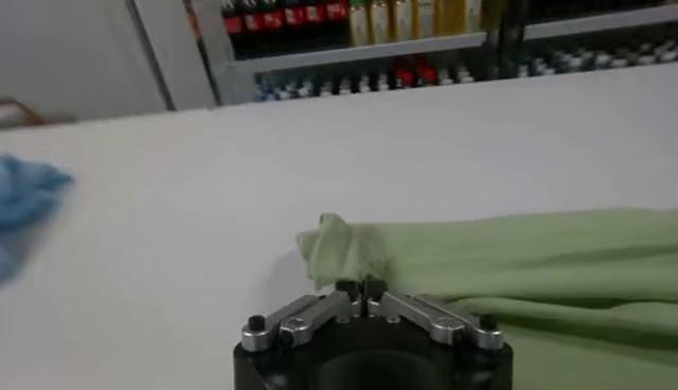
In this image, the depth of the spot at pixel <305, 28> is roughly 1.183 meters.
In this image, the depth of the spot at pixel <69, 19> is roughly 1.789 meters.
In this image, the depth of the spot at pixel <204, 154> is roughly 0.464 meters.
